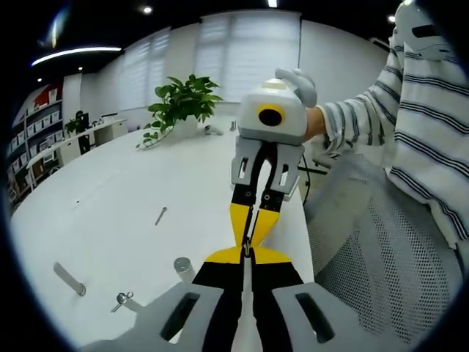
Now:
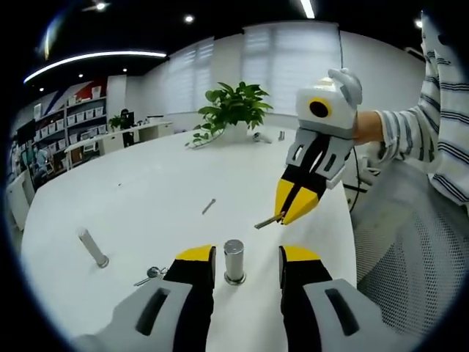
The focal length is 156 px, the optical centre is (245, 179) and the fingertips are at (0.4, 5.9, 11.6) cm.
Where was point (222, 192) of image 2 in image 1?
[174, 196]
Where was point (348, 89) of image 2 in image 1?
[301, 92]
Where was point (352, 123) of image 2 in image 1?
[305, 129]
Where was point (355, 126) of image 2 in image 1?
[306, 131]
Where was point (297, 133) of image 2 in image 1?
[239, 143]
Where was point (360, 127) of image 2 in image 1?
[308, 129]
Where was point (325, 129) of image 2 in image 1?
[275, 138]
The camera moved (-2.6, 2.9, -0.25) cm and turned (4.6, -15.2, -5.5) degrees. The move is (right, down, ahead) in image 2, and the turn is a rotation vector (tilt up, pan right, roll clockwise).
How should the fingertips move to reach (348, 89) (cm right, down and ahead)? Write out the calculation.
Same point in image 1: (301, 92)
Lens distortion: too large to triangulate
Depth ≈ 12.3 cm
Right of the camera ≈ 11.5 cm
Down from the camera ≈ -10.0 cm
Offset = (right, down, depth) - fingertips = (11.5, -10.0, 12.3) - (0.4, 5.9, 11.6) = (11.1, -15.9, 0.7) cm
Would the fingertips close on that exact spot? no
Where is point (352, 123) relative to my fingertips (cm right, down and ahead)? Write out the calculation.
Same point in image 1: (305, 129)
Lens distortion: too large to triangulate
Depth ≈ 13.7 cm
Right of the camera ≈ 12.0 cm
Down from the camera ≈ -6.3 cm
Offset = (right, down, depth) - fingertips = (12.0, -6.3, 13.7) - (0.4, 5.9, 11.6) = (11.6, -12.2, 2.1) cm
Would the fingertips close on that exact spot? no
